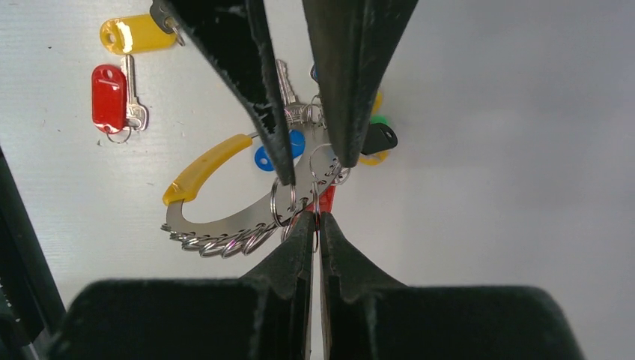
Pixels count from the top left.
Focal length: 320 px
Looking at the gripper camera image, is the red tag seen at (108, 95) narrower than 3.9 cm? True or false? True.
Camera directions only: what left/right, up/down and forward/back move takes the red tag seen at (108, 95) to the yellow-tagged key seen at (131, 34)? 2.4 cm right; 3.7 cm up; 1.3 cm back.
